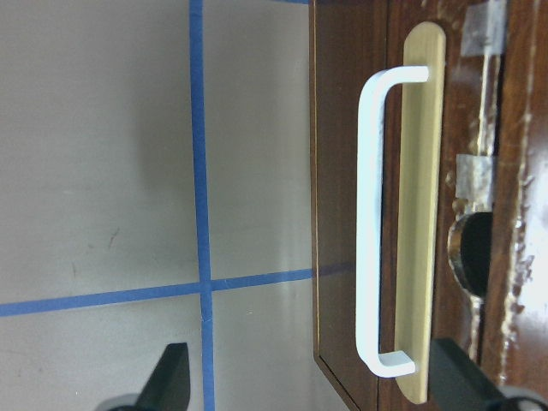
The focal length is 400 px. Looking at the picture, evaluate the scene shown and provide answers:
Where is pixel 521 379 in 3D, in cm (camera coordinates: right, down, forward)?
(10.8, 7.6, 17.4)

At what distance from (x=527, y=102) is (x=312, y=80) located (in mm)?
206

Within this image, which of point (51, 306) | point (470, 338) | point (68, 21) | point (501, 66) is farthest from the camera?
point (51, 306)

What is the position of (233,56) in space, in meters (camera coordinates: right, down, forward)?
(-0.034, -0.120, 0.317)

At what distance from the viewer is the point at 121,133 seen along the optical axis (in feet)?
0.991

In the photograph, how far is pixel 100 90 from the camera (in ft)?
0.959

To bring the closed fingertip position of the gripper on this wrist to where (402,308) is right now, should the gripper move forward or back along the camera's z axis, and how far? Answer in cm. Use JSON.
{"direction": "forward", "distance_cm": 6.9}

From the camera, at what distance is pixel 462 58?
17.5 cm

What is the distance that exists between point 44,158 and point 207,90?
0.131 metres

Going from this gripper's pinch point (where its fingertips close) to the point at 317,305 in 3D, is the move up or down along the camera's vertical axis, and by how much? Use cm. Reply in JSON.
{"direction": "down", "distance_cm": 3.5}

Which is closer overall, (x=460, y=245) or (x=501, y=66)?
(x=501, y=66)

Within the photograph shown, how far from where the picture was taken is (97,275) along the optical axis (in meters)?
0.316

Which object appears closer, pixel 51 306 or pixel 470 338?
pixel 470 338

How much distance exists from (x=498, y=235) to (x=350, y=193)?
0.438ft

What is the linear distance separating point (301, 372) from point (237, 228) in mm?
166

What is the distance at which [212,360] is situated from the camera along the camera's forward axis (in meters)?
0.362

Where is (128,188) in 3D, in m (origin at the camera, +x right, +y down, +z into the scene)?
(-0.116, -0.014, 0.311)

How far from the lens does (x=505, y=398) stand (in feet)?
0.358

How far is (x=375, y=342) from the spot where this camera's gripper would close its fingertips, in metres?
0.071

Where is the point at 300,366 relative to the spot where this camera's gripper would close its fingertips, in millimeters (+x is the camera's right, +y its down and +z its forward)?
(11, 101, 234)

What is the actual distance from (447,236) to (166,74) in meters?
0.232

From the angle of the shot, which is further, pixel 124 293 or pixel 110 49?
pixel 124 293

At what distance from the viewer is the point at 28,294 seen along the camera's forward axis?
0.303 m

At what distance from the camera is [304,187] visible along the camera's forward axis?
1.175 ft

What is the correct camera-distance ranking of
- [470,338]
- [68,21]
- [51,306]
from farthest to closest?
[51,306] > [68,21] > [470,338]

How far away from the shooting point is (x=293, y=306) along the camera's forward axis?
14.89 inches
